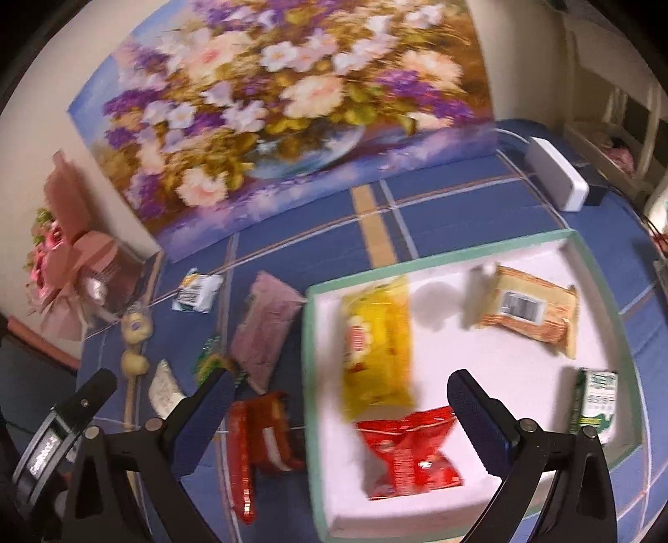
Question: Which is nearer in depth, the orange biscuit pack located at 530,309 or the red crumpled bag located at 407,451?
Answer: red crumpled bag

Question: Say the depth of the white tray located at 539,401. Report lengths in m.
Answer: 0.150

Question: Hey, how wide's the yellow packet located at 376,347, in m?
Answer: 0.051

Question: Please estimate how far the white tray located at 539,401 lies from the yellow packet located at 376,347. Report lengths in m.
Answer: 0.152

